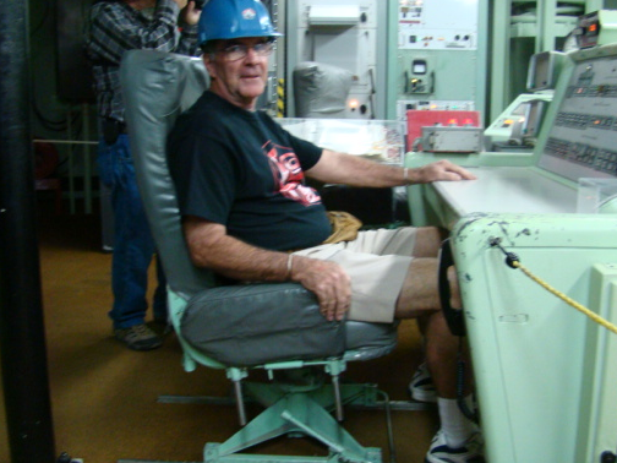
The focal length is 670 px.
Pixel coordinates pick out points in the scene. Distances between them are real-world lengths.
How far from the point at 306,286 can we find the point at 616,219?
0.63 m

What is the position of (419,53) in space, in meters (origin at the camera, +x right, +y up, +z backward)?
(0.72, 1.16, -4.31)

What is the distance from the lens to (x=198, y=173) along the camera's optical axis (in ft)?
4.88

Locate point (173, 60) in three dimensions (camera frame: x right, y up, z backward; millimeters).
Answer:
(-317, 400, -1568)

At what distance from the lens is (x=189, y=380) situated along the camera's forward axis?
7.76 ft

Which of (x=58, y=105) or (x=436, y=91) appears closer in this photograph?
(x=436, y=91)

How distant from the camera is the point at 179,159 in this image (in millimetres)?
1509

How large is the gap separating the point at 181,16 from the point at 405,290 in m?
1.53

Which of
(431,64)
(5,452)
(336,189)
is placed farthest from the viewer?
(431,64)

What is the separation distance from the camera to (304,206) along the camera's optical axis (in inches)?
68.7

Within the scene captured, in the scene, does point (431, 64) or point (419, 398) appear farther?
point (431, 64)

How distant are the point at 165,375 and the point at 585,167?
157cm

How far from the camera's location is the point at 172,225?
1.51m

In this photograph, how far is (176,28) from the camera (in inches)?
105

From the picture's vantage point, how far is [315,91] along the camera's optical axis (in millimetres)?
3877

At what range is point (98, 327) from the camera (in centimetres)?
293

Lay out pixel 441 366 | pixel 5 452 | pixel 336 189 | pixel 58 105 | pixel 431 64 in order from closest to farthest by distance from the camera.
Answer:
pixel 441 366, pixel 5 452, pixel 336 189, pixel 431 64, pixel 58 105

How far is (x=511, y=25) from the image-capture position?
4645 millimetres

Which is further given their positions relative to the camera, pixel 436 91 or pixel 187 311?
pixel 436 91

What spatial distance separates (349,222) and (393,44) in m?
2.65

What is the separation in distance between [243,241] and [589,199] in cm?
78

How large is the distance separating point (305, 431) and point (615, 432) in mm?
914

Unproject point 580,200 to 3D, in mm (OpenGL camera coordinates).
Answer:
(591, 68, -1427)
